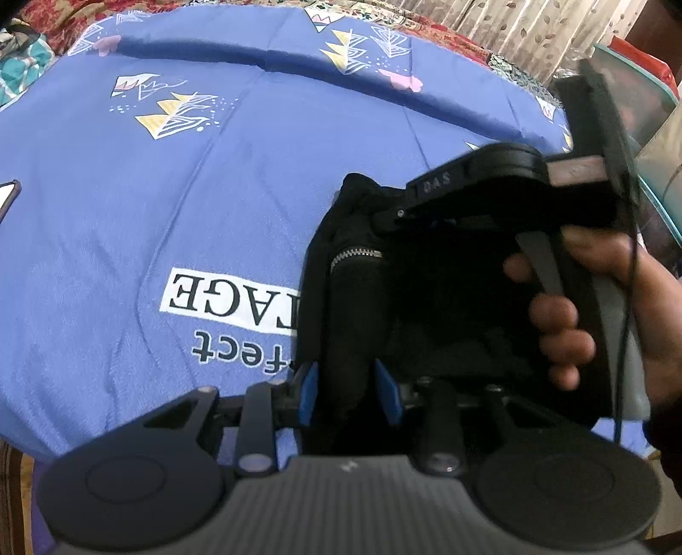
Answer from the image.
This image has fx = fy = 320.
(1) At what distance from the camera does the printed label @ (230,299) appear? Report lengths in cm. Answer in JSON.
Solution: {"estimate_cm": 18.9}
(2) Please compute the straight-line distance between the spot at (154,315) and the printed label @ (230,299). Report lengths in cm. Answer in JSON.
Solution: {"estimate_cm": 5.0}
(3) How far does the blue sheet @ (213,192) sit from the black pants @ (358,299)? Report lengths in cm. Answer in JSON.
Solution: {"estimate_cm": 15.6}
(4) In this picture, how far from the camera is the spot at (310,299)? Report lengths in cm. Answer in JSON.
Solution: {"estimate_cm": 18.5}
(5) Find the depth of the black pants @ (358,299). Report lengths in cm. Answer in JSON.
Solution: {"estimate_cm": 16.9}
(6) closest to cam between the blue sheet @ (213,192) and the spot at (559,109)? Answer in JSON.
Solution: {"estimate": "blue sheet @ (213,192)"}
(7) Looking at this photo, what's the depth of the spot at (265,369)? Report lengths in cm. Answer in JSON.
Solution: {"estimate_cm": 17.2}
(8) Looking at this photo, would you say the spot at (458,226) is nearer to the camera than the spot at (154,315)? Answer in JSON.
Solution: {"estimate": false}
